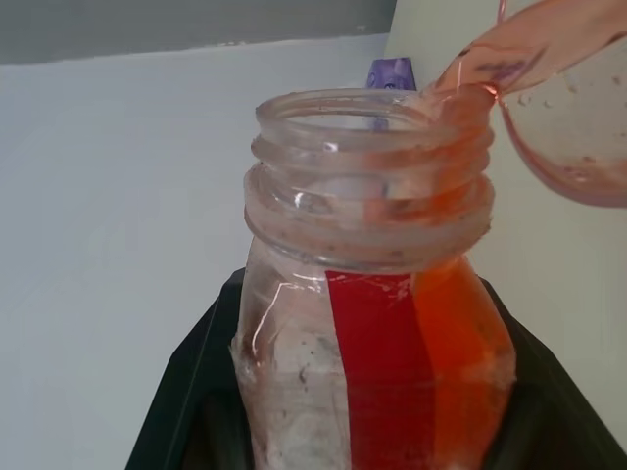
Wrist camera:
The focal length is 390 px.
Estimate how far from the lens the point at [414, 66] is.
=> It's about 60.4 cm away.
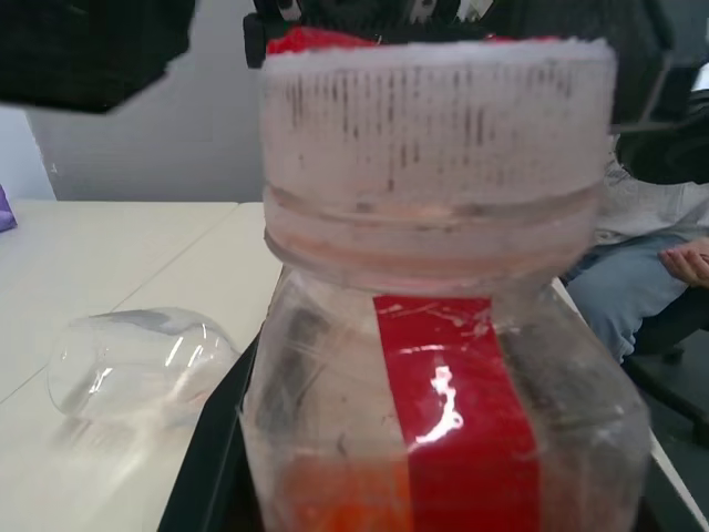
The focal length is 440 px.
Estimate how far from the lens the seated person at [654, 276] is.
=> It's about 88.6 cm away.
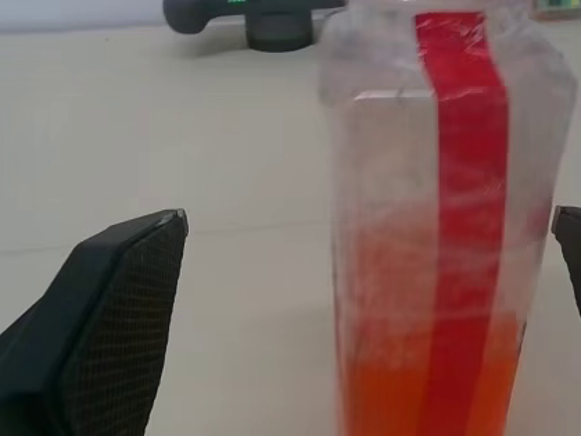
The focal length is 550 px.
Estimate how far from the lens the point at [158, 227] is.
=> It's about 9.2 cm away.
